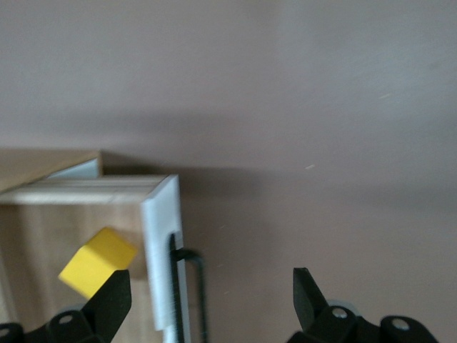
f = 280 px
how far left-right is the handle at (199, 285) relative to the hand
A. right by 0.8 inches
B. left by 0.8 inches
B

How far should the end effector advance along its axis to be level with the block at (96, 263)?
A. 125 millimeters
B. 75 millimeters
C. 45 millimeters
A

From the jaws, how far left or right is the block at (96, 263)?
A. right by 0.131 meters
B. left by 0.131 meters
B

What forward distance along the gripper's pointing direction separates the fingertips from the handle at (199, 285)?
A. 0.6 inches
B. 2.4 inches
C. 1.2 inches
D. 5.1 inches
D

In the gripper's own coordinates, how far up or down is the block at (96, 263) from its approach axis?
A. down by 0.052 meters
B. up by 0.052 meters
A

